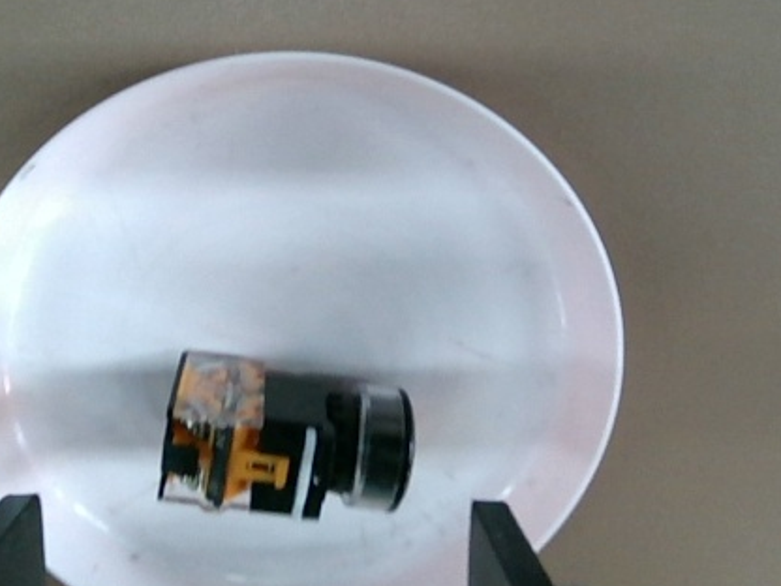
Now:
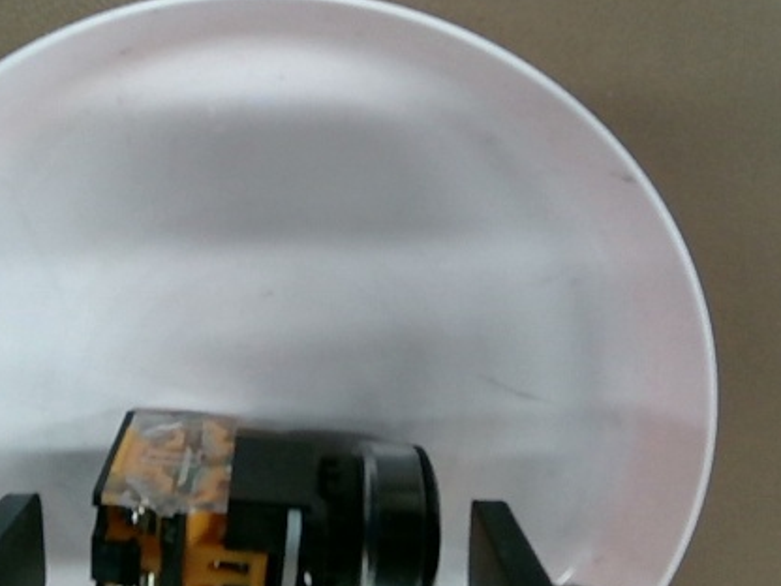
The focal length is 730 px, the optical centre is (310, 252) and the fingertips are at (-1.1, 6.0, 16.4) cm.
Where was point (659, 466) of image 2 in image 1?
[580, 410]
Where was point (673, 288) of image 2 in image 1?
[596, 281]
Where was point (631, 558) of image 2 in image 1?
[556, 481]
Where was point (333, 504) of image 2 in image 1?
[338, 426]
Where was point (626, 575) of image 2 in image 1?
[551, 493]
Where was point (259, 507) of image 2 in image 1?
[285, 425]
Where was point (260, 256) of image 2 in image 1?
[290, 240]
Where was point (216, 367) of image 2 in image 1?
[251, 321]
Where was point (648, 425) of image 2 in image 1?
[574, 380]
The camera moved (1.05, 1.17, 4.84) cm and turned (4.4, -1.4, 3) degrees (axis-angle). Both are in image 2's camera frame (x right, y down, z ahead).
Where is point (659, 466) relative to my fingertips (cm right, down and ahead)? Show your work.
In image 1: (580, 410)
Lens distortion: small
With the camera's turn undone = (580, 410) rotated by (-4.4, 1.4, -3) degrees = (616, 456)
Parallax in x = 616 - 659 = -43 px
Pixels from centre = 616 - 310 = 306 px
Depth = (focal length × move right - pixels from centre × move ahead) / parallax = (730 × 1.05 - 306 × 4.84) / (-43) = (766.5 - 1481.04) / (-43) = -714.54 / (-43) = 16.6 cm
Right of the camera = (x - centre x) × depth / focal length = (659 - 310) × 16.6 / 730 = 7.9 cm
Down from the camera = (y - centre y) × depth / focal length = (466 - 252) × 16.6 / 730 = 4.9 cm
From the fingertips = (right, down, depth) - fingertips = (7.9, 4.9, 16.6) - (-1.1, 6.0, 16.4) = (9.0, -1.1, 0.2) cm
Between the fingers? no
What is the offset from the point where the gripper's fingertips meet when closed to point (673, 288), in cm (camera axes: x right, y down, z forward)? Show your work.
In image 1: (596, 281)
Lens distortion: small
With the camera's turn undone = (596, 281) rotated by (-4.4, 1.4, -3) degrees = (621, 322)
Parallax in x = 621 - 673 = -52 px
Pixels from centre = 621 - 310 = 311 px
Depth = (focal length × move right - pixels from centre × move ahead) / parallax = (730 × 1.05 - 311 × 4.84) / (-52) = (766.5 - 1505.24) / (-52) = -738.74 / (-52) = 14.2 cm
Right of the camera = (x - centre x) × depth / focal length = (673 - 310) × 14.2 / 730 = 7.1 cm
Down from the camera = (y - centre y) × depth / focal length = (288 - 252) × 14.2 / 730 = 0.7 cm
From the fingertips = (right, down, depth) - fingertips = (7.1, 0.7, 14.2) - (-1.1, 6.0, 16.4) = (8.2, -5.3, -2.2) cm
Between the fingers? no
